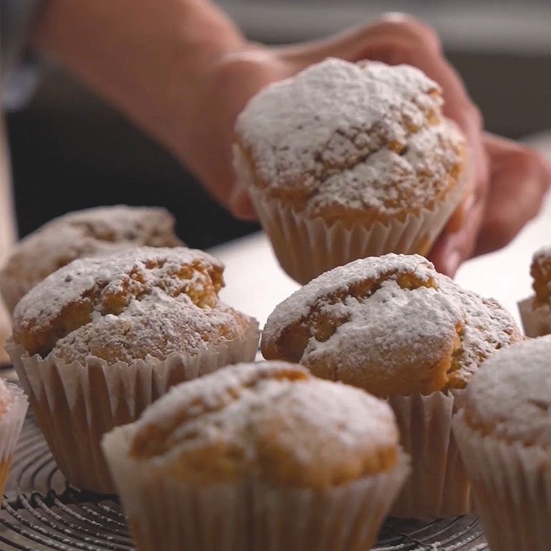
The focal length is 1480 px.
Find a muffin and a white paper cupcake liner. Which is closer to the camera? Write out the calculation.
Muffin: pixel (398, 357), depth ≈ 37.4 cm
White paper cupcake liner: pixel (108, 399), depth ≈ 41.2 cm
Compare the depths: 37.4 < 41.2
Closer to the camera: muffin
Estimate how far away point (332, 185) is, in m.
0.445
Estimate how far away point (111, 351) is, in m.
0.401
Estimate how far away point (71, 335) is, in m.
0.407
